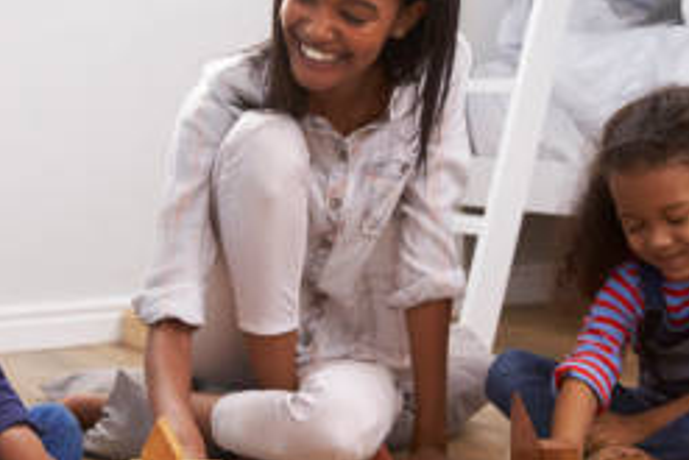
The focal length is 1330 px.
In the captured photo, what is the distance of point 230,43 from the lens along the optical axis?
8.65ft

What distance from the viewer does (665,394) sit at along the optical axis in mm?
1521

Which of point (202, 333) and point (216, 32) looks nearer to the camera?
point (202, 333)

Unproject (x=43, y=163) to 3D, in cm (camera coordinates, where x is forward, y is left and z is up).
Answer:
(245, 56, 12)

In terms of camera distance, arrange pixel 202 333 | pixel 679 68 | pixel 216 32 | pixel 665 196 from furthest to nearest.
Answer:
1. pixel 216 32
2. pixel 679 68
3. pixel 202 333
4. pixel 665 196

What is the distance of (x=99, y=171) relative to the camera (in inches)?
98.9

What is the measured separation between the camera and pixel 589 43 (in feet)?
8.03

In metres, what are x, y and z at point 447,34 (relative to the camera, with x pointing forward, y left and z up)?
(1.50, -0.12, 0.22)

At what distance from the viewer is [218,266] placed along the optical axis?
5.25 ft

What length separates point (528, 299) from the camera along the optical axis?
9.81 feet

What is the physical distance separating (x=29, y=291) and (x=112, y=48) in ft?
1.59

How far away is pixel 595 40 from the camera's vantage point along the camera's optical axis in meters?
2.45

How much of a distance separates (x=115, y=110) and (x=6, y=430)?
141 centimetres

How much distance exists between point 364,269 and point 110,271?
103 cm

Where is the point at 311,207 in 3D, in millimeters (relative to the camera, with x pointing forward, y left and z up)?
(1556, 40, 27)

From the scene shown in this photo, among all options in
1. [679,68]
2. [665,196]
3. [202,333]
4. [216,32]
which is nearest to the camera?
[665,196]

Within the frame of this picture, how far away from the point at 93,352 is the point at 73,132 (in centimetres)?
42

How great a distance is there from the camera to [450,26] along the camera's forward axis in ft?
4.92

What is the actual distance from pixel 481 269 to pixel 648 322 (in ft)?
2.19

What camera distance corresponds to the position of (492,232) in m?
2.17

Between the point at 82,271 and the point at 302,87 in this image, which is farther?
the point at 82,271

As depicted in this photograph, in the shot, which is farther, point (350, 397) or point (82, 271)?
point (82, 271)

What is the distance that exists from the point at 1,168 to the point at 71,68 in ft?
0.76
